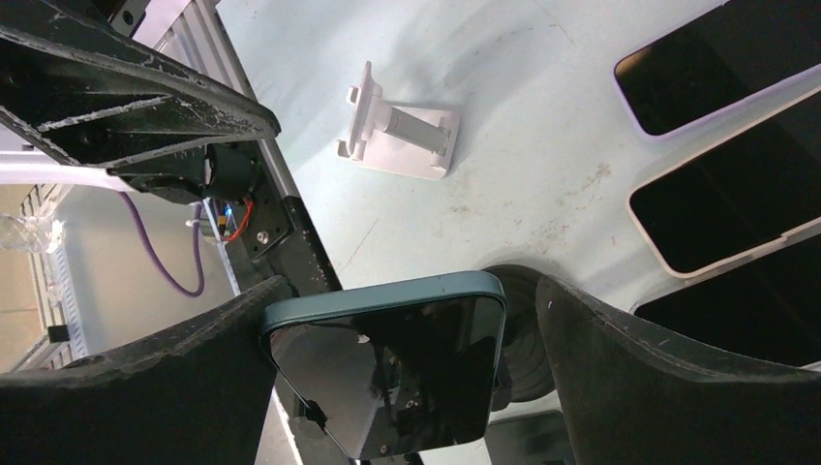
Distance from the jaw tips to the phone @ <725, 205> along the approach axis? Around 4.4 in forward.
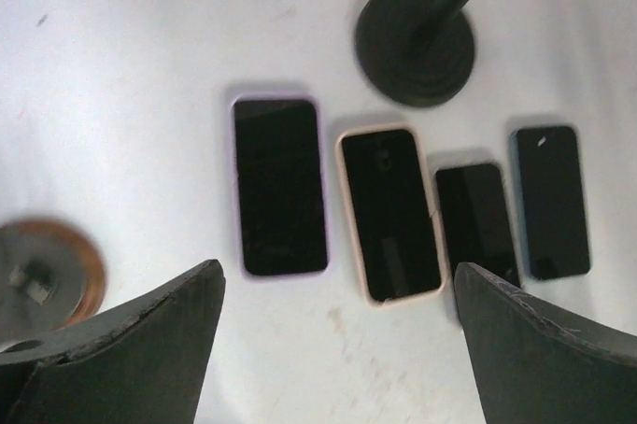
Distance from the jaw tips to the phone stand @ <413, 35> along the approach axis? Around 10.5 in forward.
